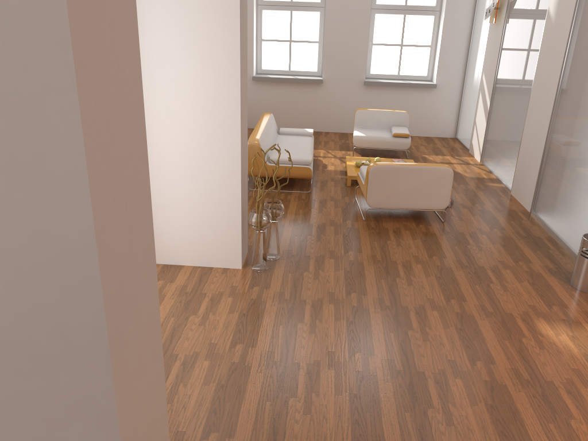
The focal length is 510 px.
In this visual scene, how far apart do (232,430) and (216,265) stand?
1932mm

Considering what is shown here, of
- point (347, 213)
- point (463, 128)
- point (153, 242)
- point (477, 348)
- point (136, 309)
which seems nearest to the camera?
point (136, 309)

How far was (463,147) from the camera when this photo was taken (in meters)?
9.13

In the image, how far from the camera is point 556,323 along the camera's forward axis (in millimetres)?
3839

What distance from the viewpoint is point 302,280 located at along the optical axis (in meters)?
4.34

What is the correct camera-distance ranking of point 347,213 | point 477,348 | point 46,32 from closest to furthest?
point 46,32, point 477,348, point 347,213

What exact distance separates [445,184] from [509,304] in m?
1.75

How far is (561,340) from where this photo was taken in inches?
143

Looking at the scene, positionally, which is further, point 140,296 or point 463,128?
point 463,128

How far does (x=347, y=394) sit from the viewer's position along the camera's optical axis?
9.98 ft

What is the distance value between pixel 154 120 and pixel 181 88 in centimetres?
35

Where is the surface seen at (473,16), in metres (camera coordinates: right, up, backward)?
(3.18, 3.62, -9.02)

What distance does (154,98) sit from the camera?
3.99 meters

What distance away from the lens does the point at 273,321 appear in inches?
147

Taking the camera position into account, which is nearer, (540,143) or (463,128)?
(540,143)

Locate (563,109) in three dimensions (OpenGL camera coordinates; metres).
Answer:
(2.86, 1.18, -5.40)

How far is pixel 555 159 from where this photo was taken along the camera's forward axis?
5521 millimetres

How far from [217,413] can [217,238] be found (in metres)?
1.82

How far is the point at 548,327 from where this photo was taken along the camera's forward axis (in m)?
3.78

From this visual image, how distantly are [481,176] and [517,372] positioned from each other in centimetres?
464

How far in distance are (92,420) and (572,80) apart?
541 centimetres

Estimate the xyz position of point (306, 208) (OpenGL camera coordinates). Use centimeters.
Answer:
(14, 14, -596)
